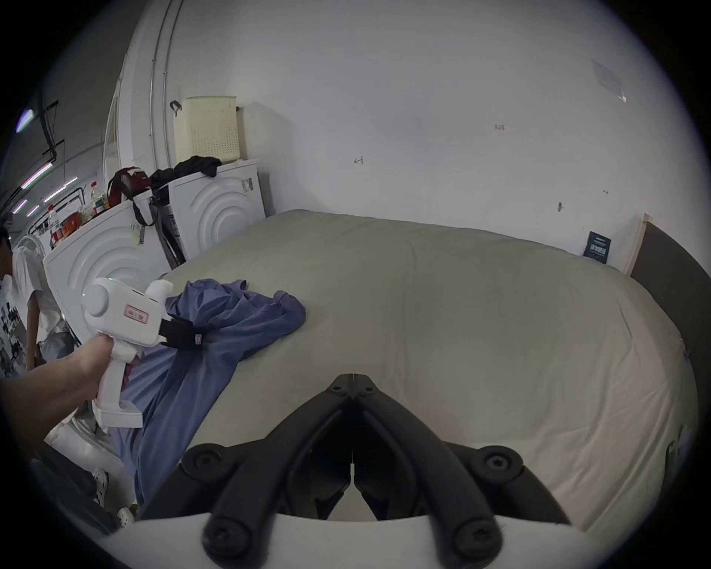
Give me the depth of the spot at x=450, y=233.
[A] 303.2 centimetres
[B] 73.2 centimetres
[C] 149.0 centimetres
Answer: [B] 73.2 centimetres
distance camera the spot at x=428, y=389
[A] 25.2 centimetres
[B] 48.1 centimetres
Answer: [A] 25.2 centimetres
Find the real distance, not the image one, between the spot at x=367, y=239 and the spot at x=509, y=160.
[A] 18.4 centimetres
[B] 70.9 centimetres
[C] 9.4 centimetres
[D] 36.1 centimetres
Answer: [B] 70.9 centimetres
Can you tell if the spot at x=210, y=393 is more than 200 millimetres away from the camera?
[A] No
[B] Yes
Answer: [B] Yes
